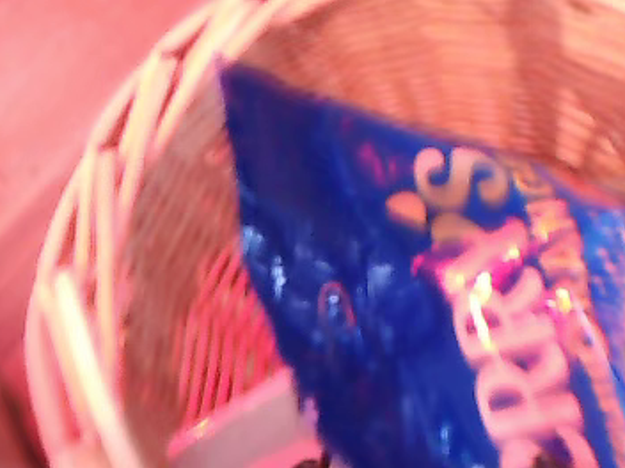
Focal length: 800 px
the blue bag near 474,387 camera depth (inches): 5.2
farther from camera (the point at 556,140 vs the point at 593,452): point at 556,140
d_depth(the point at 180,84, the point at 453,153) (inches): 1.9
